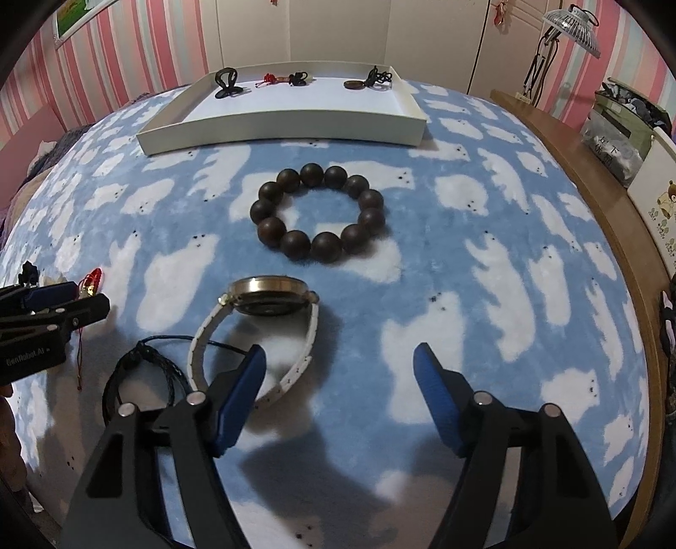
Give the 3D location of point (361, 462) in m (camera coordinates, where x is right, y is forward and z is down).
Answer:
(0.012, 0.108, 0.094)

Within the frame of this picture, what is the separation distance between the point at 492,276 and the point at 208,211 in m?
0.22

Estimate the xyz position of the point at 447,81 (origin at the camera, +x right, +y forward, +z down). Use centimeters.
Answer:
(49.1, 85.1, -88.6)

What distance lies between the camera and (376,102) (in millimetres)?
303

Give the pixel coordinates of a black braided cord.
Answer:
(148, 372)

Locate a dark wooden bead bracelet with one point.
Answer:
[317,210]

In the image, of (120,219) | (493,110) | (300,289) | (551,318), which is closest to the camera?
(300,289)

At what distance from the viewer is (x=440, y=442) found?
11.3 cm

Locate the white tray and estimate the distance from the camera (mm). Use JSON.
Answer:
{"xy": [278, 131], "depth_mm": 230}

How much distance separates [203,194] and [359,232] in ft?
0.47

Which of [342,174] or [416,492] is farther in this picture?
[342,174]

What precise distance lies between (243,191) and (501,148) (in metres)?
0.32

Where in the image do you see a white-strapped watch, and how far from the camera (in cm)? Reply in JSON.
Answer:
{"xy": [270, 295], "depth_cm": 11.7}

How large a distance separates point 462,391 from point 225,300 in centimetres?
10.9

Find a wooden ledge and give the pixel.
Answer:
(592, 202)

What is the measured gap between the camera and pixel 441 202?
20.1cm

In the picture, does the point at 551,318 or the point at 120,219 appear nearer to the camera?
the point at 551,318

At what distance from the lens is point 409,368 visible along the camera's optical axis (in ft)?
0.44

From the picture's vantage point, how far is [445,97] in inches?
13.41

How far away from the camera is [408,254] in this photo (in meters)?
0.17

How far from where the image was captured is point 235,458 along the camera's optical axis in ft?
0.34

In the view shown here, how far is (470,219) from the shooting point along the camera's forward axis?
0.634ft
